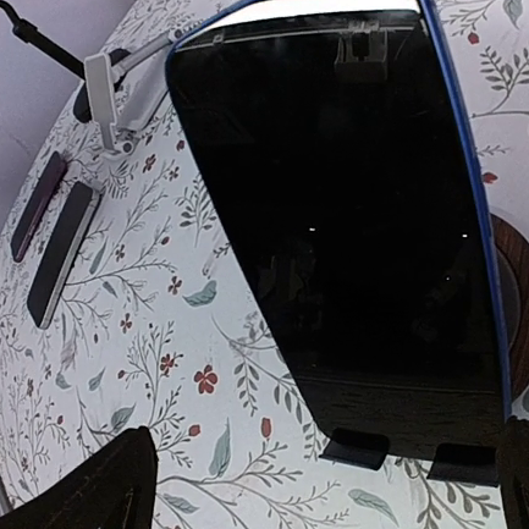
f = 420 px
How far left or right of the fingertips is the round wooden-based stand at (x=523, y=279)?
right 7.3 cm

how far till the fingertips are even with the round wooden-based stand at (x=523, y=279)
5.9 cm

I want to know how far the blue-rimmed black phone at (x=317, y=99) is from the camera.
8.1 cm

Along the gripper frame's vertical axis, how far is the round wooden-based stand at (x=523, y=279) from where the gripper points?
up 1.5 cm

